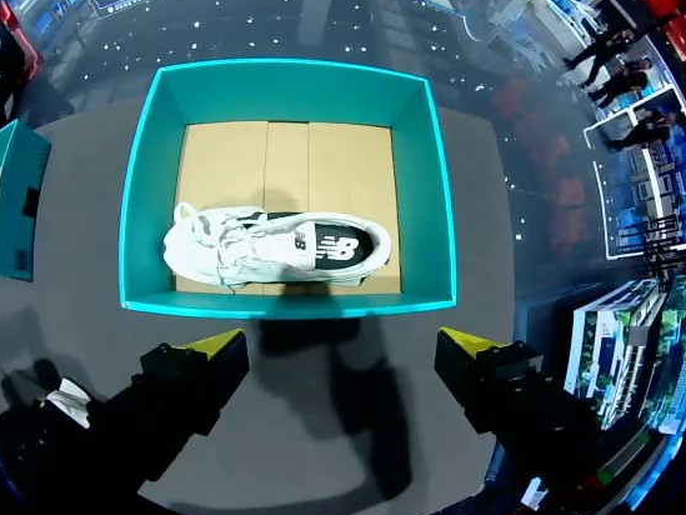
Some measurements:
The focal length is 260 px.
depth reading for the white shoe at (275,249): 27.9 cm
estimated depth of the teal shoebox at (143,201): 24.2 cm
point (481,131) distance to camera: 48.8 cm
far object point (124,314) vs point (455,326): Point (455,326)
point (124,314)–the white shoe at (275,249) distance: 30.1 cm
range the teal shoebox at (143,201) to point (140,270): 8.0 cm
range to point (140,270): 24.1 cm
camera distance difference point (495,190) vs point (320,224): 14.8 cm
